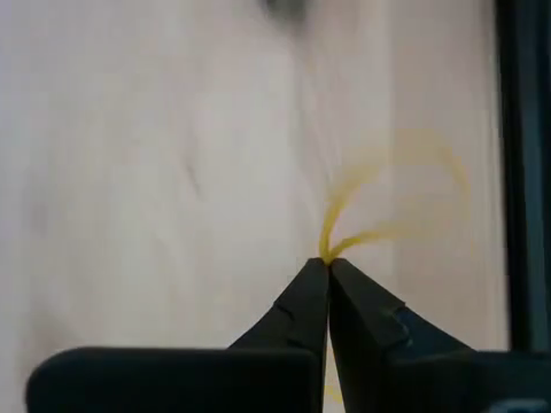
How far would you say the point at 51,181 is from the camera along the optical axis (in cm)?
19.7

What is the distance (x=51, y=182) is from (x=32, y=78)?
5.9 centimetres

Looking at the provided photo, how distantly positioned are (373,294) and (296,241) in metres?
0.10

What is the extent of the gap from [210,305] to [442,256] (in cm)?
11.1

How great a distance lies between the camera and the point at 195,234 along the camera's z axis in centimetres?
18.3

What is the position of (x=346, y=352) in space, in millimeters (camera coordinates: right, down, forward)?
(16, 32, 81)

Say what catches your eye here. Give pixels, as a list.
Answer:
- thin yellow rubber band (402, 207)

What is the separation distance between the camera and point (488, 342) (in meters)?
0.16

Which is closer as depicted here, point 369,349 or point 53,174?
point 369,349

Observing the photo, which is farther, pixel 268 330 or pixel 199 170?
pixel 199 170

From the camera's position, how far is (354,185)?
17.4 cm

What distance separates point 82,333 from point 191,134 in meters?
0.11

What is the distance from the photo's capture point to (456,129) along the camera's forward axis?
17.0cm

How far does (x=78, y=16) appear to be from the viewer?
0.20 m

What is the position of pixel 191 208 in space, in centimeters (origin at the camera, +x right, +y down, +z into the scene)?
(-4.1, 0.1, 18.5)

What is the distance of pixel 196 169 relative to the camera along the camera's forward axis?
18.6cm

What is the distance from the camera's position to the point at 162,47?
19.4 centimetres

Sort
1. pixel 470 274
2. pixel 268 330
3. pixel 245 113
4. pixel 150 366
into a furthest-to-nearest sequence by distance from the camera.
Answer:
pixel 245 113, pixel 470 274, pixel 268 330, pixel 150 366
